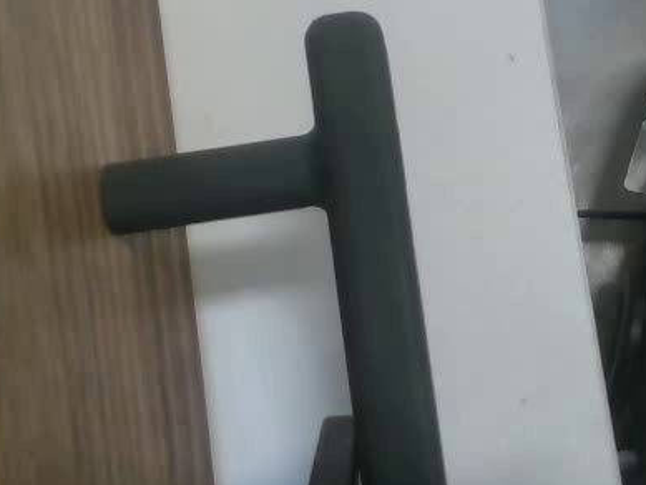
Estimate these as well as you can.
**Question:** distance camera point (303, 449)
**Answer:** 25.1cm.

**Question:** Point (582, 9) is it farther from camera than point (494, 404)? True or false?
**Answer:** True.

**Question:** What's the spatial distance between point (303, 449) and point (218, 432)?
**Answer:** 2.2cm.

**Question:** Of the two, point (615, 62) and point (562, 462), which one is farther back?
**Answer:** Point (615, 62).

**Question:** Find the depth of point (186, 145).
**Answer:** 26.5cm.

